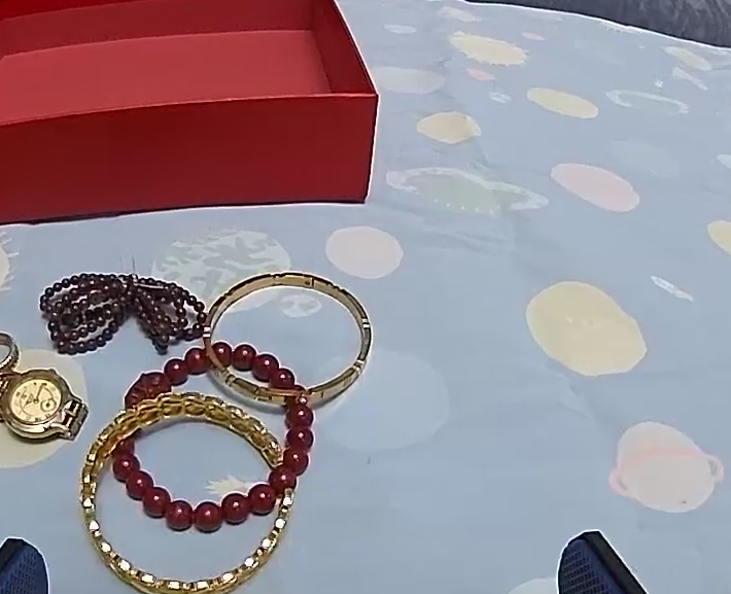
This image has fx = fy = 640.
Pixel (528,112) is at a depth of 368 millimeters.
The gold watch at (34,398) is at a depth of 170 millimeters.
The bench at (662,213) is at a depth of 299 millimeters.
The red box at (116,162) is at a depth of 238 millimeters.
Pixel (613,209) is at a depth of 293 millimeters.
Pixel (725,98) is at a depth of 468 millimeters.
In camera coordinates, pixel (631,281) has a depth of 252 millimeters.
